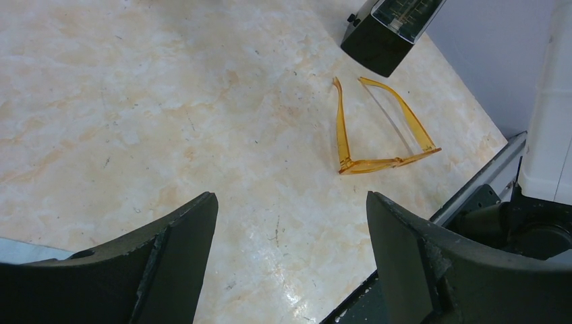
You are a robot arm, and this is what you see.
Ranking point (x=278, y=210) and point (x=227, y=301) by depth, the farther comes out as point (x=278, y=210).
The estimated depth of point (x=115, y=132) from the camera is 10.8 inches.
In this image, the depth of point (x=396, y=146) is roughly 16.3 inches.
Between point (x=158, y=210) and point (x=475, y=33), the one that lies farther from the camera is point (x=475, y=33).
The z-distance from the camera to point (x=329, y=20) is 18.3 inches.
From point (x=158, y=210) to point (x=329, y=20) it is 15.1 inches.
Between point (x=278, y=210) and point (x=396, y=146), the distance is 8.2 inches.
